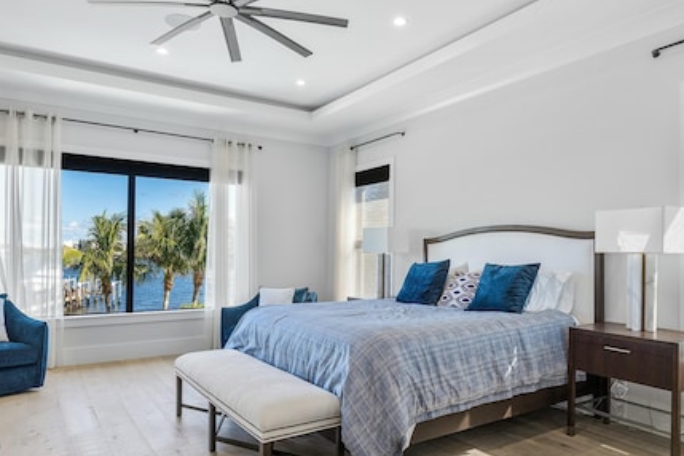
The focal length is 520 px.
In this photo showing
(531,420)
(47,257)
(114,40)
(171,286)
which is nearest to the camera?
(531,420)

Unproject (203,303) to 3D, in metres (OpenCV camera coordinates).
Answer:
(-1.66, 0.92, 6.35)

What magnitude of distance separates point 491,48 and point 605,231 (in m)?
1.66

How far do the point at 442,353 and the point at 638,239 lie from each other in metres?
1.36

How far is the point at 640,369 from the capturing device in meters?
2.83

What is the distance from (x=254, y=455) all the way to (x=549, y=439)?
1826mm

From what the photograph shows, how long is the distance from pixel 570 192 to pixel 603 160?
342 mm

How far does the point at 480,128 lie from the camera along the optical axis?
4.80 meters

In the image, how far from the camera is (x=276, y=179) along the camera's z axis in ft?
21.9

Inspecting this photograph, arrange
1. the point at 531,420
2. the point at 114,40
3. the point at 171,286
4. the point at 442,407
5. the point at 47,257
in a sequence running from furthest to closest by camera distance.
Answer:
1. the point at 171,286
2. the point at 47,257
3. the point at 114,40
4. the point at 531,420
5. the point at 442,407

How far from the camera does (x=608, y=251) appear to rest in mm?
3180

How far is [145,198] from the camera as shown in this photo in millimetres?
6050

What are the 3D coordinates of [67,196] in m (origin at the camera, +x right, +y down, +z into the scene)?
(-2.98, -0.32, 5.93)

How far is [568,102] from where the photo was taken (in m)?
4.03

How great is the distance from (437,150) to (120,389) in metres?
3.64

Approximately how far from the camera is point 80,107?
218 inches

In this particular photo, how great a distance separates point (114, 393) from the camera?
4.30 meters

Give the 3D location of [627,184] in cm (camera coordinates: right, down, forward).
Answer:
(199, -30, 357)

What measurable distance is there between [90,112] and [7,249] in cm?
158

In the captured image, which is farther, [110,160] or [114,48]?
[110,160]

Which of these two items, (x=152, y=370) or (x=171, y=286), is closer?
(x=152, y=370)

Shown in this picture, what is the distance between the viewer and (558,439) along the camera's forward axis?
10.4 feet

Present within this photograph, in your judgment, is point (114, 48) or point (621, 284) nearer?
point (621, 284)
